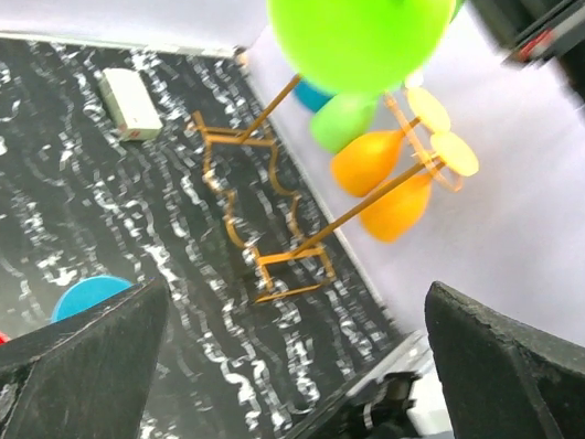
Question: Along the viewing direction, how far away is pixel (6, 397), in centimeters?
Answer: 6.8 cm or so.

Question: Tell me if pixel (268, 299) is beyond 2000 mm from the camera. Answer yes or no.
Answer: no

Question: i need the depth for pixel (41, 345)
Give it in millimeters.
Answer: 87 mm.

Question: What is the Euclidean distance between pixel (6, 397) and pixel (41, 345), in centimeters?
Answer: Just about 2.0 cm.

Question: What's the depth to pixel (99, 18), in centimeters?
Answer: Approximately 74.3 cm.

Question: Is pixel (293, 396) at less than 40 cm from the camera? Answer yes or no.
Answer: no

